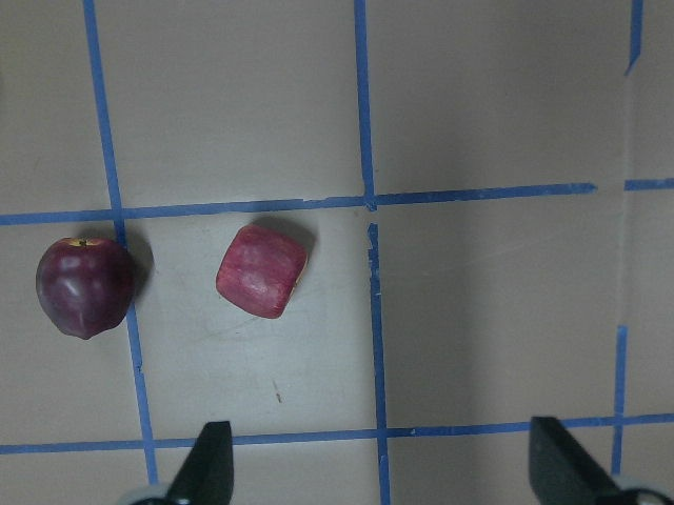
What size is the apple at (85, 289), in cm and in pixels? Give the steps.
True span ≈ 8.8 cm
Edge pixels: (85, 238), (85, 339)
Apparent span = 339 − 238 = 101 px
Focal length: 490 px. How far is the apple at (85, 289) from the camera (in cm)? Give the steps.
Depth = focal length × true span ÷ apparent span = 490 × 8.8 ÷ 101 = 42.7 cm
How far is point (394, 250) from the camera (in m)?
0.463
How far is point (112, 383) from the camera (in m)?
0.489
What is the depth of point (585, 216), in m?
0.454
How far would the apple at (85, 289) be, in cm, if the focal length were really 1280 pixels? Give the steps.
Depth = focal length × true span ÷ apparent span = 1280 × 8.8 ÷ 101 = 111.5 cm
